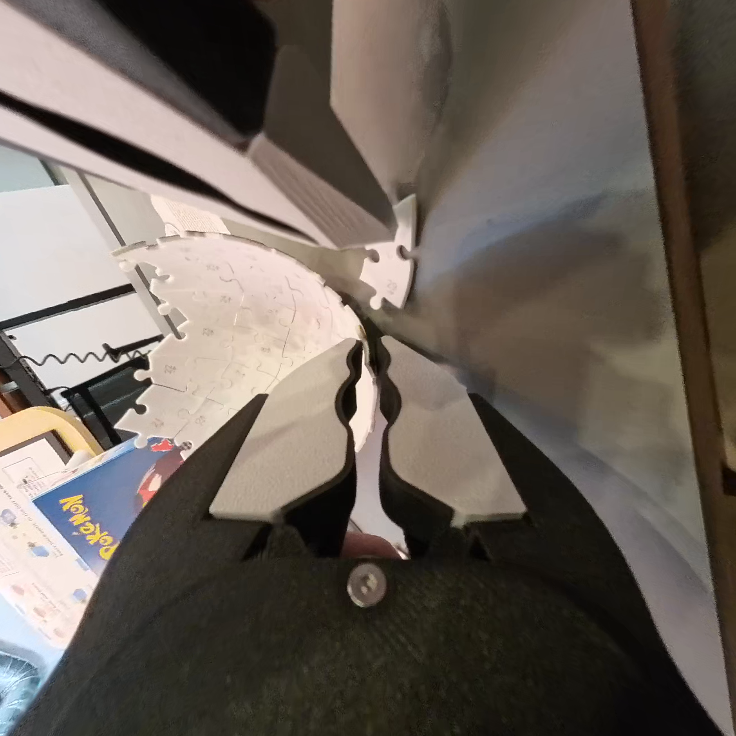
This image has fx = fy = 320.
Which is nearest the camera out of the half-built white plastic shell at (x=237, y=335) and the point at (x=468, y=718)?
Going with the point at (x=468, y=718).
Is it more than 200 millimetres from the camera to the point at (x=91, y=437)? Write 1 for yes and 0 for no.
1
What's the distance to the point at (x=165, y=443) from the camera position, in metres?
0.305 metres, roughly.
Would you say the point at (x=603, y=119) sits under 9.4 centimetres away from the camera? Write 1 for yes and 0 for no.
1
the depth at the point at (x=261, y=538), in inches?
I'd say 2.4 inches.
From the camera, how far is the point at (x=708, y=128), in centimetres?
Depth: 6.8 centimetres.
